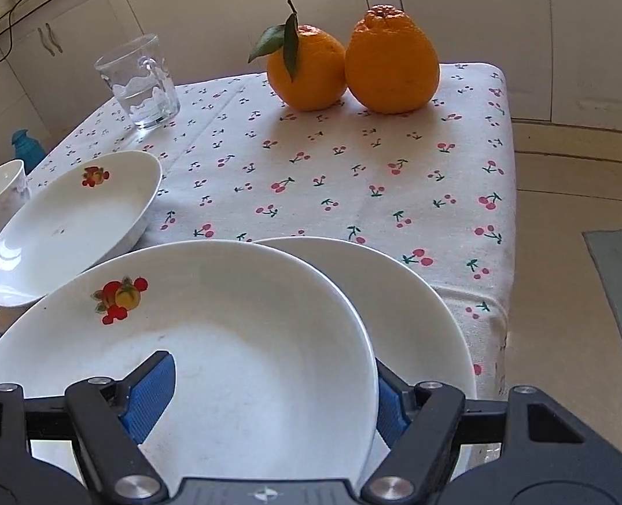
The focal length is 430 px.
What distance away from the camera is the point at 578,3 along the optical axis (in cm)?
73.8

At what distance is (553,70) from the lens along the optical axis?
89.9cm

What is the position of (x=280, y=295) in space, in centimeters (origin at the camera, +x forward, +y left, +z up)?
(15.8, 1.1, -1.6)

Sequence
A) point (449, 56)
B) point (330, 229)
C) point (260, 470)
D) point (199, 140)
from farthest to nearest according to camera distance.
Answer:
1. point (449, 56)
2. point (199, 140)
3. point (330, 229)
4. point (260, 470)

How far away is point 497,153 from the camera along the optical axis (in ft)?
0.945

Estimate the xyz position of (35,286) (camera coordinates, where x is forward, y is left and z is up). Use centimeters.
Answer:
(30.6, 22.8, -2.7)

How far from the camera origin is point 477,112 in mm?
327

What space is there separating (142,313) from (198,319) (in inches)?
1.06

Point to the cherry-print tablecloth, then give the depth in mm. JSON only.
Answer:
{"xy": [338, 178], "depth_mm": 309}

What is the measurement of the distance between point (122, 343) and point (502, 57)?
1.090m

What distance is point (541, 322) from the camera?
760 mm

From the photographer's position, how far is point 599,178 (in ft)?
3.158

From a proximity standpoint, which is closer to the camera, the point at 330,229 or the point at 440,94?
the point at 330,229

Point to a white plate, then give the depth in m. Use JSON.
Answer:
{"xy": [223, 341], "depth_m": 0.167}

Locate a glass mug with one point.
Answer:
[139, 83]

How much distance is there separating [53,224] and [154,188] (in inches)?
5.38

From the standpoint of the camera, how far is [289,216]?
29.0 cm

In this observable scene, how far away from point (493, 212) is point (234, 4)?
1101 mm

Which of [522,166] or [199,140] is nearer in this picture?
[199,140]

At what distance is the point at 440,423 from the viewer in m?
0.076
